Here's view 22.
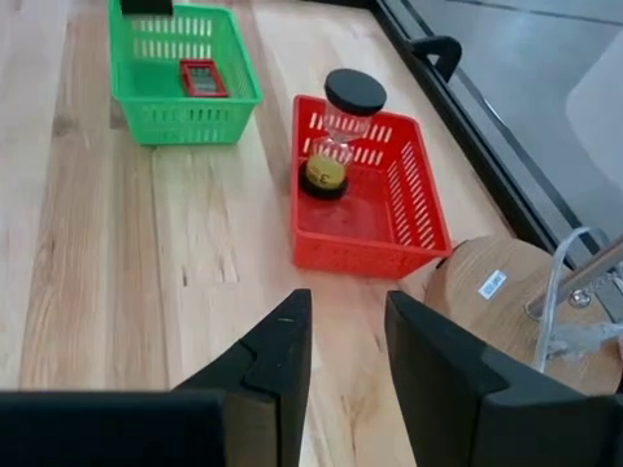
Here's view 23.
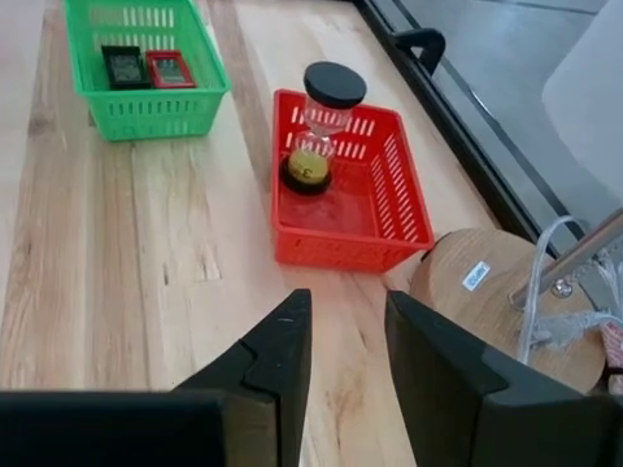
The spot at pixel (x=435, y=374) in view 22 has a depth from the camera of 73 mm.
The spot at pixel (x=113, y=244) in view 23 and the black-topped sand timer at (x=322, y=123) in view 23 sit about 175 mm from each other.
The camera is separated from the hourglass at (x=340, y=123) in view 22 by 321 mm.
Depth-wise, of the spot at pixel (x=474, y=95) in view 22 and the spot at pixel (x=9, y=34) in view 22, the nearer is the spot at pixel (x=9, y=34) in view 22.
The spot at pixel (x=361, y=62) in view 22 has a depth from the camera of 537 mm.
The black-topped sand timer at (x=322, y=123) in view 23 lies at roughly 323 mm from the camera.
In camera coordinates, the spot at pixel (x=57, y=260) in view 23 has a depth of 276 mm.
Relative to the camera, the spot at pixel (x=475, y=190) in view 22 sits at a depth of 433 mm.
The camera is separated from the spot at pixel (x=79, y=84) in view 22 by 386 mm.
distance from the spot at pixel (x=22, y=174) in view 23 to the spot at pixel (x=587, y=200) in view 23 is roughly 2048 mm
